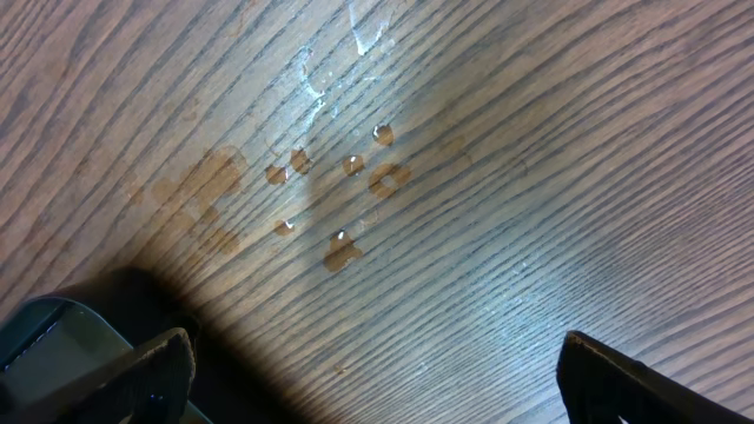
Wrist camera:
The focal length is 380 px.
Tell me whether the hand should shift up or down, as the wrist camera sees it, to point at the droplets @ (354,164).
up
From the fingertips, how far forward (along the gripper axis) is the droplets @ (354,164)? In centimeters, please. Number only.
9.7
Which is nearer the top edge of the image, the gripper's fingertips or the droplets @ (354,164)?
the droplets @ (354,164)
